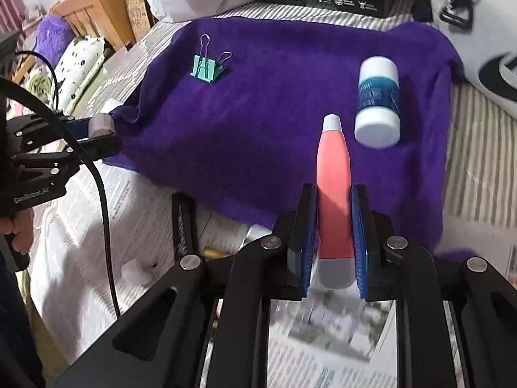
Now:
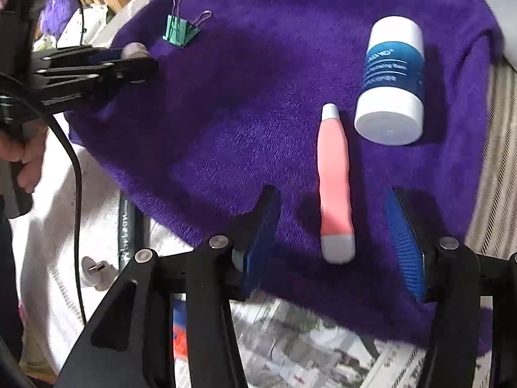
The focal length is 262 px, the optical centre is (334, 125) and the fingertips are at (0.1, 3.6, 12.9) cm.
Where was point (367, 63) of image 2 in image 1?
[359, 91]
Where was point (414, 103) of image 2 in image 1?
[394, 117]
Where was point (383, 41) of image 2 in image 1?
[370, 76]
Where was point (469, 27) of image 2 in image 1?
[435, 60]
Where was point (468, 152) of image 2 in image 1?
[437, 148]
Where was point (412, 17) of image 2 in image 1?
[391, 56]
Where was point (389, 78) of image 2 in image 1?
[376, 101]
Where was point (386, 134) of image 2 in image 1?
[375, 139]
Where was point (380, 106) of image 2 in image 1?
[371, 119]
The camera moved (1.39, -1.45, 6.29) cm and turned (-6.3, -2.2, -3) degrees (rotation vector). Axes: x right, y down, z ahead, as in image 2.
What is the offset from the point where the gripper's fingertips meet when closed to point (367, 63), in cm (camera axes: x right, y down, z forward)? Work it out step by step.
In image 1: (359, 91)
Lens distortion: small
Without the rotation = (359, 91) rotated by (6.3, 2.2, 3) degrees = (372, 63)
Disparity in x = 372 − 367 = 5 px, too small to triangulate
Depth ≈ 14.8 cm
Right of the camera = (x − centre x) × depth / focal length = (367 − 334) × 14.8 / 262 = 1.9 cm
Down from the camera = (y − centre y) × depth / focal length = (63 − 125) × 14.8 / 262 = -3.5 cm
From the fingertips = (right, down, depth) − fingertips = (1.9, -3.5, 14.8) − (0.1, 3.6, 12.9) = (1.8, -7.1, 1.9) cm
Would the fingertips close on that exact spot? no
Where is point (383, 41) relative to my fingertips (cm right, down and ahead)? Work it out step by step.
In image 1: (370, 76)
Lens distortion: small
Without the rotation = (370, 76) rotated by (6.3, 2.2, 3) degrees = (385, 47)
Disparity in y = 47 − 41 = 6 px, too small to triangulate
Depth ≈ 14.6 cm
Right of the camera ≈ 2.9 cm
Down from the camera ≈ -5.0 cm
From the fingertips = (right, down, depth) − fingertips = (2.9, -5.0, 14.6) − (0.1, 3.6, 12.9) = (2.8, -8.6, 1.7) cm
Would the fingertips close on that exact spot? no
